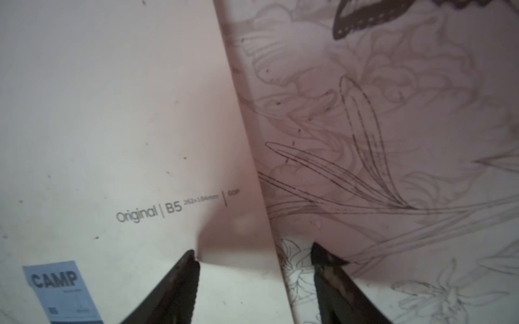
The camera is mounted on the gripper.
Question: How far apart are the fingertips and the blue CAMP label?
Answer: 14.3 cm

